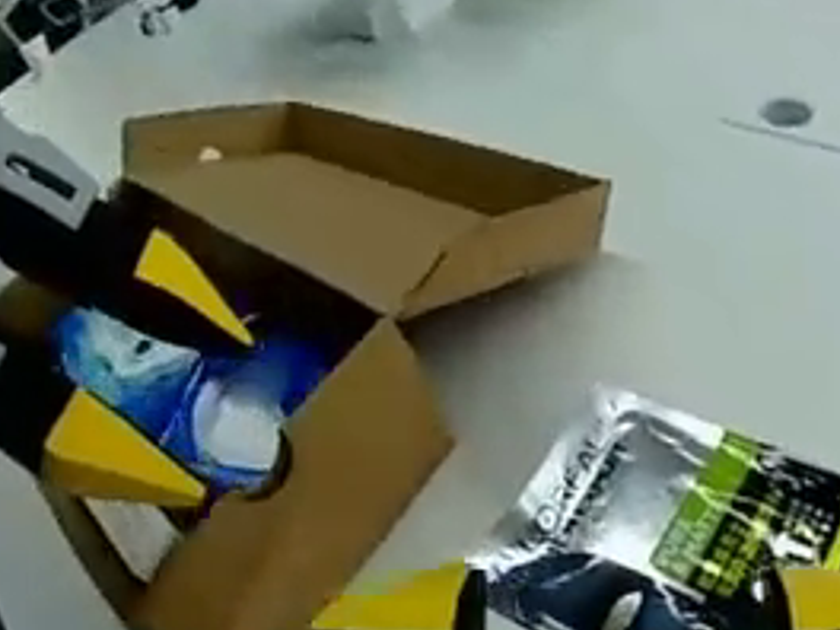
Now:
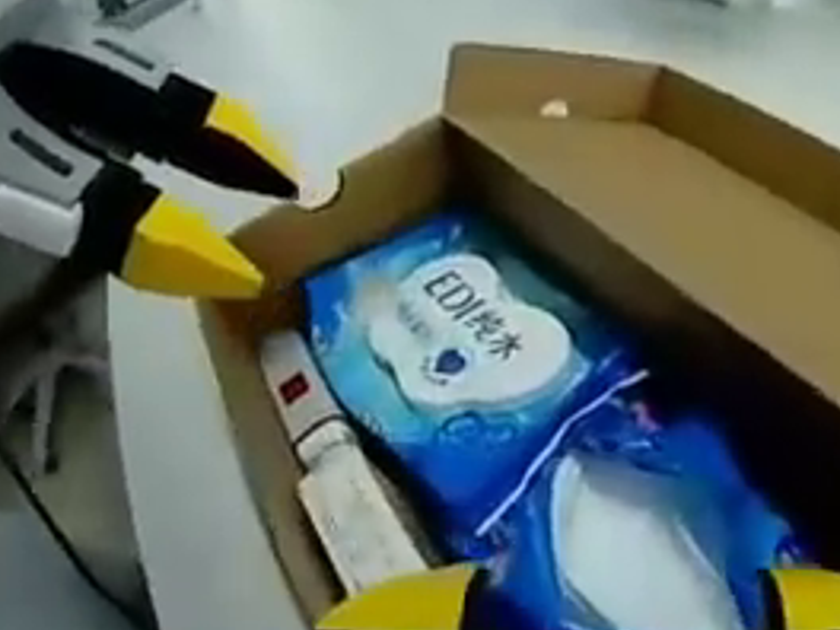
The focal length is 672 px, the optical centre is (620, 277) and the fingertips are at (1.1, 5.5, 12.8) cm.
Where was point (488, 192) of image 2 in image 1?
[161, 225]
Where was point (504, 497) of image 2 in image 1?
[171, 418]
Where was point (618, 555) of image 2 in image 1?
[238, 430]
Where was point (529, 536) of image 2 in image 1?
[180, 434]
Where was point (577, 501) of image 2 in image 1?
[213, 405]
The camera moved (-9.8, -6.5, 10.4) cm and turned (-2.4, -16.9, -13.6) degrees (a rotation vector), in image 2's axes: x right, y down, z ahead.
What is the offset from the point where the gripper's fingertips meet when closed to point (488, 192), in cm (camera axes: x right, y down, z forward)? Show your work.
Same point in image 1: (161, 225)
Lens distortion: too large to triangulate
Estimated depth ≈ 32.5 cm
Right of the camera = (x - centre x) · depth / focal length = (488 - 620) · 32.5 / 672 = -6.4 cm
Down from the camera = (y - centre y) · depth / focal length = (192 - 277) · 32.5 / 672 = -4.1 cm
From the fingertips = (right, down, depth) - fingertips = (-6.4, -4.1, 32.5) - (1.1, 5.5, 12.8) = (-7.5, -9.6, 19.7) cm
Between the fingers? no
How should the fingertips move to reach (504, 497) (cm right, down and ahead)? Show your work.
Same point in image 1: (171, 418)
Lens distortion: significant, but it mostly cancels in the depth
With the camera's turn undone = (171, 418) rotated by (2.4, 16.9, 13.6) degrees = (403, 299)
Disparity in y = 299 - 497 = -198 px
Pixels from centre = 299 - 277 = 22 px
Depth = (focal length · move down - pixels from centre · move ahead) / disparity = (672 · (-6.5) - 22 · 10.4) / (-198) = (-4368 - 228.8) / (-198) = -4596.8 / (-198) = 23.2 cm
Right of the camera ≈ -4.2 cm
Down from the camera ≈ 8.0 cm
From the fingertips = (right, down, depth) - fingertips = (-4.2, 8.0, 23.2) - (1.1, 5.5, 12.8) = (-5.3, 2.5, 10.4) cm
Between the fingers? no
